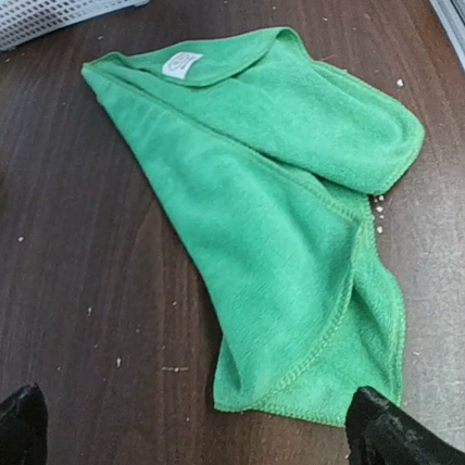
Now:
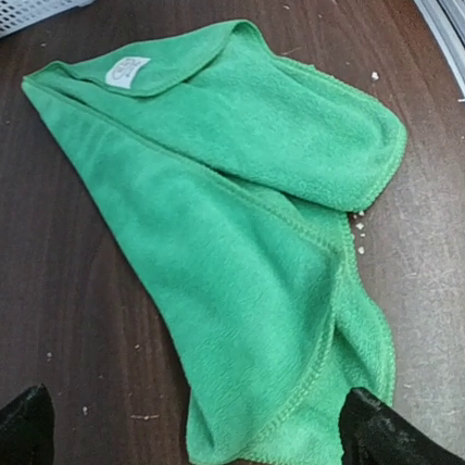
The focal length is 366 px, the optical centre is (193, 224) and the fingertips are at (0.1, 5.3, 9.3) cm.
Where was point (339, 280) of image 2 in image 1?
[358, 240]
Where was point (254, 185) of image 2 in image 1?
[290, 166]
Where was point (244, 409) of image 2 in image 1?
[270, 355]
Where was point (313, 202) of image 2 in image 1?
[339, 184]
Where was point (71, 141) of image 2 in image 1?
[127, 121]
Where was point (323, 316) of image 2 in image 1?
[343, 276]
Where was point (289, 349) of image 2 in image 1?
[313, 306]
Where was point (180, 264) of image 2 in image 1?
[223, 226]
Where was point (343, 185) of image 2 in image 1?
[366, 170]
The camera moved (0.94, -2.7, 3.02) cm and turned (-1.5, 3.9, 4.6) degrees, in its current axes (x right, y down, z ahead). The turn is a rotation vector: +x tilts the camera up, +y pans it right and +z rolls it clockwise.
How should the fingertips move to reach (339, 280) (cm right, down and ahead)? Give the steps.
Match in image 1: (358, 240)
Lens distortion: noticeable, but triangulation still works here
Corrected for the turn = (358, 240) rotated by (1.5, -3.9, -4.6) degrees = (329, 218)
Shift in y = 218 - 280 = -62 px
Pixels from centre = 218 - 224 = -6 px
Depth = (focal length × move down - pixels from centre × move ahead) / shift = (366 × (-2.7) - (-6) × 3.02) / (-62) = (-988.2 - (-18.12)) / (-62) = -970.08 / (-62) = 15.6 cm
Right of the camera ≈ 6.6 cm
Down from the camera ≈ 2.6 cm
From the fingertips = (right, down, depth) - fingertips = (6.6, 2.6, 15.6) - (0.1, 5.3, 9.3) = (6.5, -2.7, 6.3) cm
Between the fingers? no
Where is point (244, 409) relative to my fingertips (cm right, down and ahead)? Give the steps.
Match in image 1: (270, 355)
Lens distortion: too large to triangulate
Depth ≈ 17.0 cm
Right of the camera ≈ 2.6 cm
Down from the camera ≈ 9.5 cm
From the fingertips = (right, down, depth) - fingertips = (2.6, 9.5, 17.0) - (0.1, 5.3, 9.3) = (2.5, 4.2, 7.7) cm
Between the fingers? no
